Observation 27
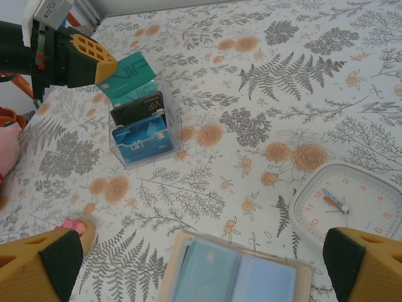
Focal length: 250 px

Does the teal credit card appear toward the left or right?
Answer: left
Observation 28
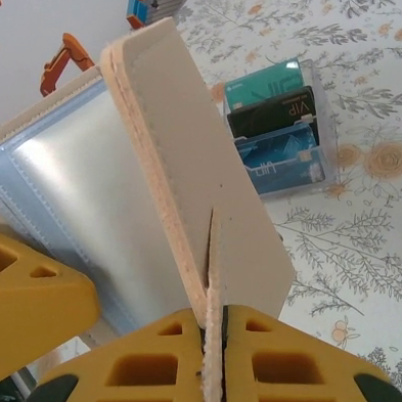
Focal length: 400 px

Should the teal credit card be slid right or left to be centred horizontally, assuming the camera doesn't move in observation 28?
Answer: left
